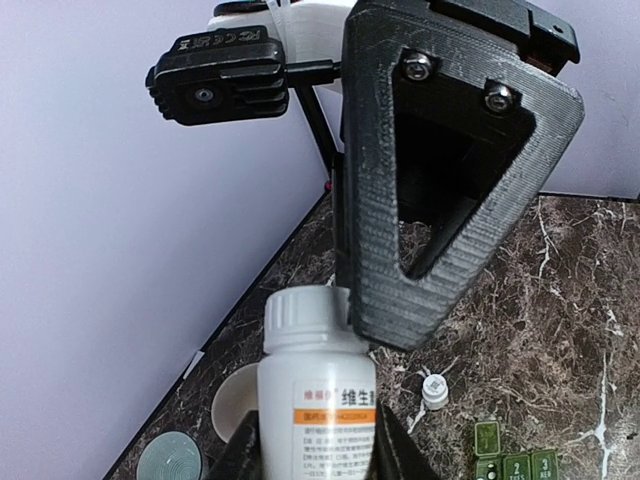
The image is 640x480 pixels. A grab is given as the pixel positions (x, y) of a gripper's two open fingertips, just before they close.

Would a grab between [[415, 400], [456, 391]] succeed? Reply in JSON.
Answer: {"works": true}

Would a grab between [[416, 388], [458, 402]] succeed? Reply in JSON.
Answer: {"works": true}

